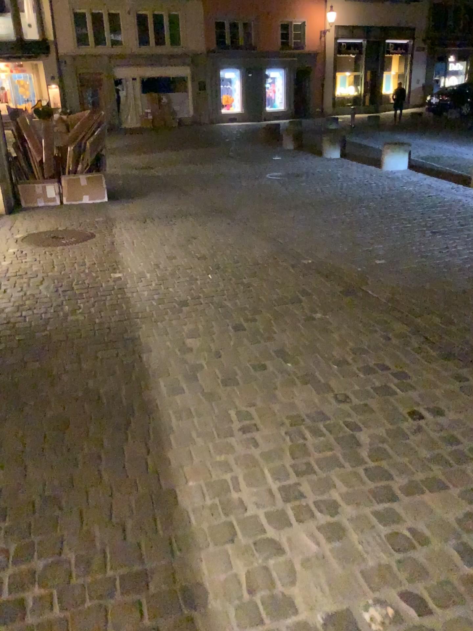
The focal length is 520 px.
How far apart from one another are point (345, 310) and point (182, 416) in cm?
158

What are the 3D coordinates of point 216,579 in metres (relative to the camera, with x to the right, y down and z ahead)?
(-0.06, 0.81, 1.56)

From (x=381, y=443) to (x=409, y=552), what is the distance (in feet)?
1.84

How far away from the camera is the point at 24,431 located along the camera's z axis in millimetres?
2287

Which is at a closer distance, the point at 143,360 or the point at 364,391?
the point at 364,391

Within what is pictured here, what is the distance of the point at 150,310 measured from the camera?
3.55 m

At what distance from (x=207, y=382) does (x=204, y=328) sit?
664mm

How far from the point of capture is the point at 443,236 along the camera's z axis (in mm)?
4953

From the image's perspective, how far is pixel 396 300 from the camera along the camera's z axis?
12.0 feet

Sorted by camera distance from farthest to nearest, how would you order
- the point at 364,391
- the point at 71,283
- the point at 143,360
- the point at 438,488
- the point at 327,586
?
the point at 71,283, the point at 143,360, the point at 364,391, the point at 438,488, the point at 327,586

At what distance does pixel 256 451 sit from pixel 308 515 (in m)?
0.39

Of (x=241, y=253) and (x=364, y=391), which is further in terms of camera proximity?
(x=241, y=253)

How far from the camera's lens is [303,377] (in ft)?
8.84

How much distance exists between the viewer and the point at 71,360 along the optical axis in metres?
2.90

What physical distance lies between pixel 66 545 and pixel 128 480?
0.34 meters

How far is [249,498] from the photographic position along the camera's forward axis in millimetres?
1881

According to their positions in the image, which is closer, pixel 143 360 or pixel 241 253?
pixel 143 360

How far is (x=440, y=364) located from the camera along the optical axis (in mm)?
2789

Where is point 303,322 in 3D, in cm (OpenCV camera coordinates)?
(43, 9, 334)

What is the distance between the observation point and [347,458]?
207 cm

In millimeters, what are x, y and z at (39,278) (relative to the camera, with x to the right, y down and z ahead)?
(-1590, -244, 4238)

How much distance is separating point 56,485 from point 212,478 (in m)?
0.58

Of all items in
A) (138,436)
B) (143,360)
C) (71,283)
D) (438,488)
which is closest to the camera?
(438,488)
